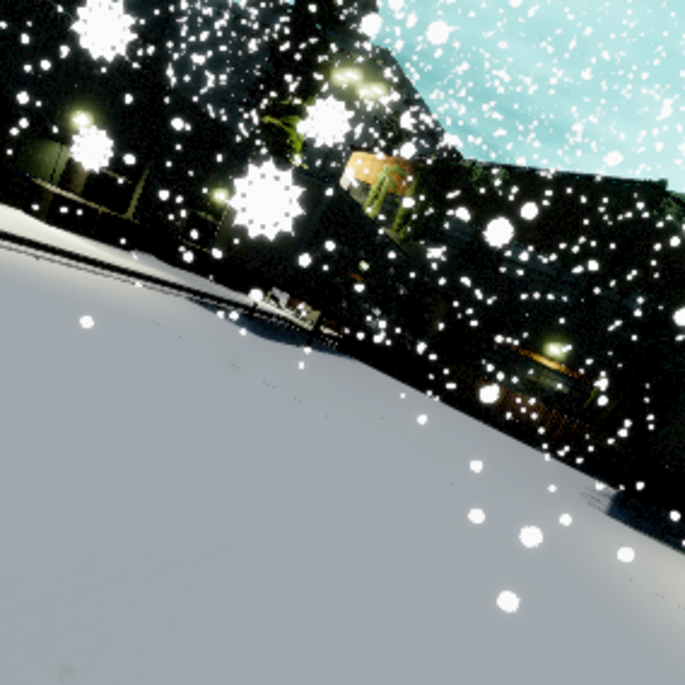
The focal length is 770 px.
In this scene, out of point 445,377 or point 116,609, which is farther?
point 445,377

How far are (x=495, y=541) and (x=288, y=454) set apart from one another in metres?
2.90

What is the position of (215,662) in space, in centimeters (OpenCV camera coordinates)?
(-67, 170, 384)

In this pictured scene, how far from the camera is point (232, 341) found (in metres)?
17.2

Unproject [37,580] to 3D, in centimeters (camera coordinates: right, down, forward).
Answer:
(-162, 125, 379)

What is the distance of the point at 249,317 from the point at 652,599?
16079 millimetres

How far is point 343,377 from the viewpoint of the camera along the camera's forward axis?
66.4 feet

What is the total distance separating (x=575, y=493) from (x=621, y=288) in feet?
52.0

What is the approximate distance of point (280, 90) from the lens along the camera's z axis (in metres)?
36.4

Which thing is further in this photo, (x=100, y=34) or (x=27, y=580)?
(x=27, y=580)

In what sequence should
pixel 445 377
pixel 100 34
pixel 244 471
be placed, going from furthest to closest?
1. pixel 445 377
2. pixel 244 471
3. pixel 100 34

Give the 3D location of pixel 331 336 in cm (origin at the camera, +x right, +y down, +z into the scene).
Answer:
(-64, -8, 3469)

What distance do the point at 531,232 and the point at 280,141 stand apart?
11.3 meters

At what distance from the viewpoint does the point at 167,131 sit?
25.6 m

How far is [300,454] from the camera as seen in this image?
9.50m

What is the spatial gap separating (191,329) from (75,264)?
3407mm

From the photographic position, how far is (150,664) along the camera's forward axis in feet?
11.6

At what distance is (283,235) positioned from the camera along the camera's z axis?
68.0 ft

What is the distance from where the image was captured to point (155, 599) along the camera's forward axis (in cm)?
419

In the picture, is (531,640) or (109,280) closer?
(531,640)

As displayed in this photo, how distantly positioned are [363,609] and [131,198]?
2220 cm

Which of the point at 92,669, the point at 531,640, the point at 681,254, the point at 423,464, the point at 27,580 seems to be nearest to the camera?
the point at 92,669

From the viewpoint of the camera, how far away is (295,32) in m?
36.7
